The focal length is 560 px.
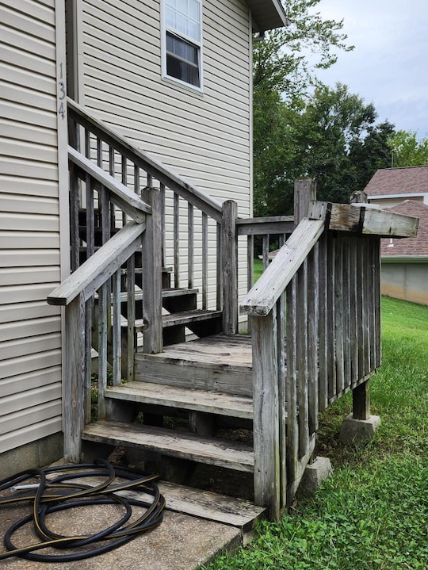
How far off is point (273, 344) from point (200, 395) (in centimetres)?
81

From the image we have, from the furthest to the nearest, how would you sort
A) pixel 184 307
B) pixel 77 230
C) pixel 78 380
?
pixel 184 307
pixel 77 230
pixel 78 380

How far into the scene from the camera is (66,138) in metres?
3.51

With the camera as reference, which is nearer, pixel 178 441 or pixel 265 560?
pixel 265 560

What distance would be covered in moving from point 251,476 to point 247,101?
6.72m

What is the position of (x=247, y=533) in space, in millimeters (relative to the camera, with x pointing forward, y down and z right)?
(2483, 1090, 148)

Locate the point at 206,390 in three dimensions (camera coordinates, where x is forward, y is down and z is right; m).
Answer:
(3.39, 0.64, -0.05)

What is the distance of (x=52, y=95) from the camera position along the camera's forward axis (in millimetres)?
3353

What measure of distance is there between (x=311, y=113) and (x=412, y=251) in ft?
64.9

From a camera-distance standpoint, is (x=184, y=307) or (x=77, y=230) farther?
(x=184, y=307)

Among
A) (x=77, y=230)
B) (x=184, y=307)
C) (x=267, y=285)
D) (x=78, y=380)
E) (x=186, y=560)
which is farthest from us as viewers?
(x=184, y=307)

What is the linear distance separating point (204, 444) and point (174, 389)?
54 cm

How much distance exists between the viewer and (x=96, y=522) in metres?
2.51

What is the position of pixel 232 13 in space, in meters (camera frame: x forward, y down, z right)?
(8.25, -4.08, 0.28)

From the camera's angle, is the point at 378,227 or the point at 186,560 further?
the point at 378,227

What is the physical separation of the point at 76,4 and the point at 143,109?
1.34 meters

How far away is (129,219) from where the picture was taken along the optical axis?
5.34 meters

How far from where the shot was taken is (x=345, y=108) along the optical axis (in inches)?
1445

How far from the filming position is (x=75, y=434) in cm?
322

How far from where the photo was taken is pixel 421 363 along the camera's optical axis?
684 cm

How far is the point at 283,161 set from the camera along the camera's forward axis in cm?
2912

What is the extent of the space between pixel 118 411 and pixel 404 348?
546cm

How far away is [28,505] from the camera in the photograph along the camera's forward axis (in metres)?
2.72
